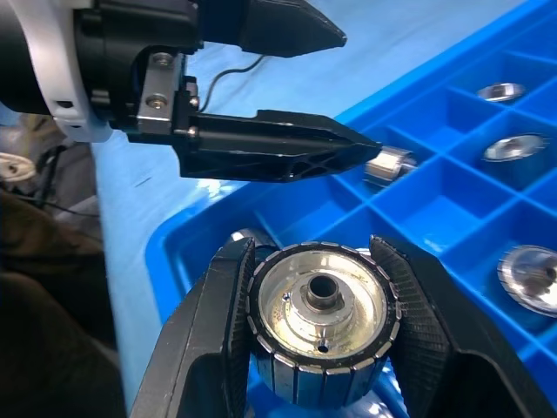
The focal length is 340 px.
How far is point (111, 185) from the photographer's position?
0.366m

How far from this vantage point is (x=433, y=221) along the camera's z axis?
0.211 metres

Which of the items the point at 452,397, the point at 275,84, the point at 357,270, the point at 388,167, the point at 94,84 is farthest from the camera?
the point at 275,84

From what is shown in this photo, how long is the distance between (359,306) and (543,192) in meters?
0.158

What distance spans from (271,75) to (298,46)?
0.288 metres

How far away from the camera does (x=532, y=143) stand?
0.649 ft

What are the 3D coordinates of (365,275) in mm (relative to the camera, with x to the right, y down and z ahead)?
(22, 16, 83)

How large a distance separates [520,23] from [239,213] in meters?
0.233

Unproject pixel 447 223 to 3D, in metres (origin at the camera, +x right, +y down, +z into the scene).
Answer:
(0.107, 0.009, 0.207)

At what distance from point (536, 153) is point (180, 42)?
19.7 cm

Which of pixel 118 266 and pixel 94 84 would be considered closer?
pixel 94 84

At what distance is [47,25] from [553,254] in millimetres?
223

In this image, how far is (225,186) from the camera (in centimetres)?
20.0

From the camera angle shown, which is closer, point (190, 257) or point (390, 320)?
point (390, 320)

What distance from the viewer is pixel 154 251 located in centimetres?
18.3

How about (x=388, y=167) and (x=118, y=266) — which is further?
(x=118, y=266)

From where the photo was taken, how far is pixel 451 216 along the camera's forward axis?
0.209 metres

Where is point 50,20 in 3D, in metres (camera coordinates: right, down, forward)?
(-0.065, -0.055, 0.100)

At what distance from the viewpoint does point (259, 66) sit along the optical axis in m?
0.453

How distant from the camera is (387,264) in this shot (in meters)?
0.088

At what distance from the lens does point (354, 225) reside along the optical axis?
19.5 cm

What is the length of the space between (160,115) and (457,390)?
0.112 meters

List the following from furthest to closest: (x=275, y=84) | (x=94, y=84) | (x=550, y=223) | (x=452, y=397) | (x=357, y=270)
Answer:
(x=275, y=84)
(x=550, y=223)
(x=94, y=84)
(x=357, y=270)
(x=452, y=397)
